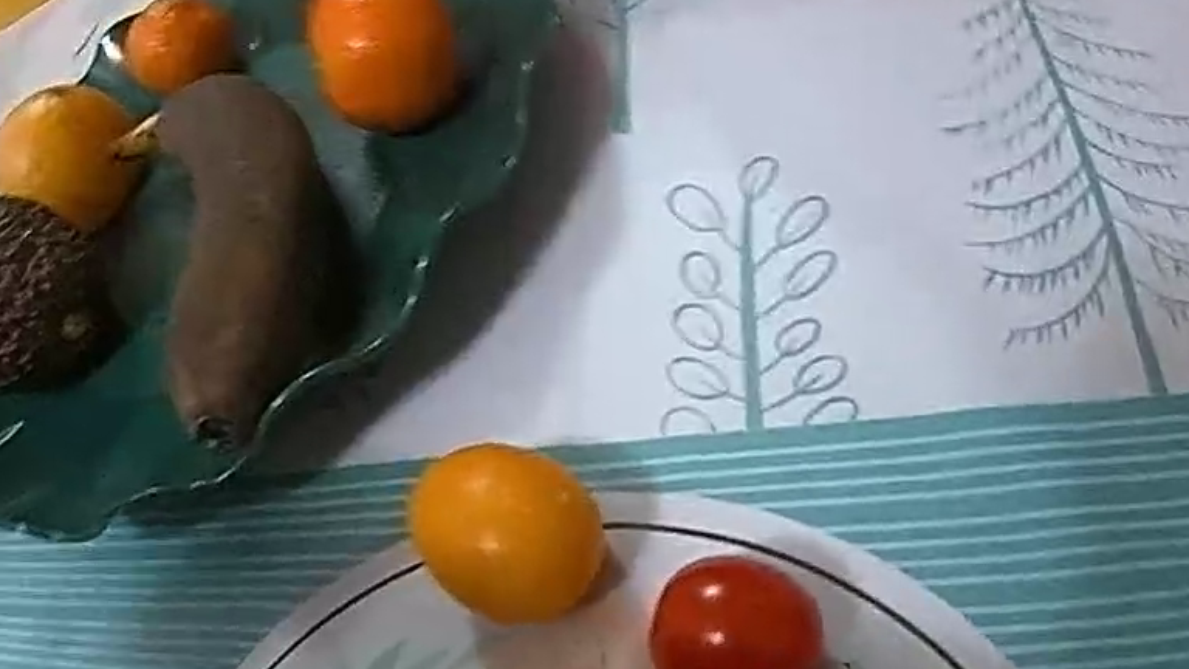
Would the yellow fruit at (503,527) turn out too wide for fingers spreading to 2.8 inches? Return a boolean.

False

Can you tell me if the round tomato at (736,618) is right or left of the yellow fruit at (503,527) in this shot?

right

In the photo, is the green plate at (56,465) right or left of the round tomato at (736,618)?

left

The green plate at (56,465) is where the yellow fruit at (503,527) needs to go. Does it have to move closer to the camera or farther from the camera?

farther

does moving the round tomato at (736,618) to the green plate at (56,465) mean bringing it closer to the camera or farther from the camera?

farther

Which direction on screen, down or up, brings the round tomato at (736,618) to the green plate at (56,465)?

up

